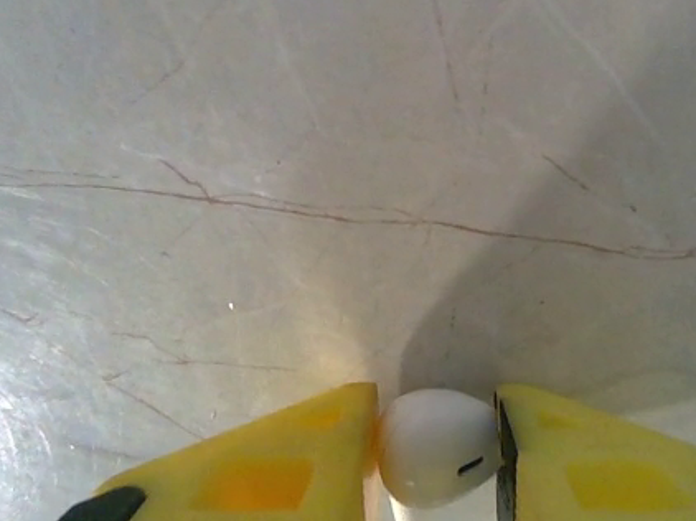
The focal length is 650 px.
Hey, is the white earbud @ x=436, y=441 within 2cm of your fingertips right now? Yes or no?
yes

